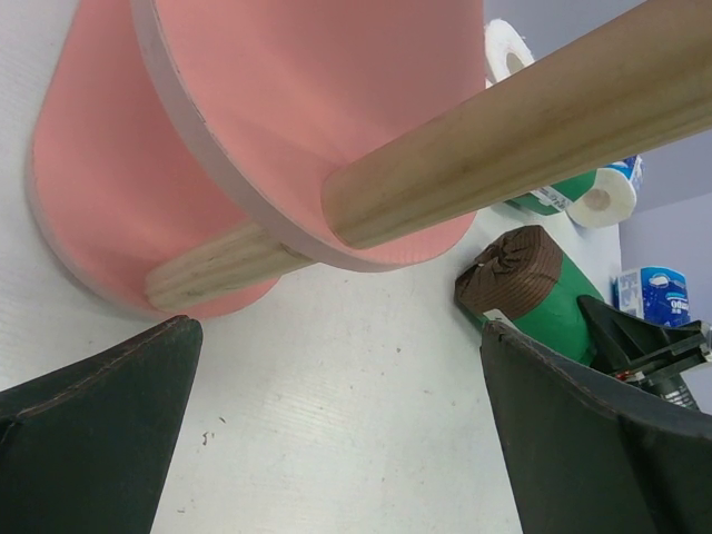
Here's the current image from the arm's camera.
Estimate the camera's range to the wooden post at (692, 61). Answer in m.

~0.089 m.

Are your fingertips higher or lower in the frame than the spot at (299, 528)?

Higher.

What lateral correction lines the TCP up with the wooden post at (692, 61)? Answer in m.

Right: 0.069 m.

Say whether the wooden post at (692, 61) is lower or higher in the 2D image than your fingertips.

Higher.

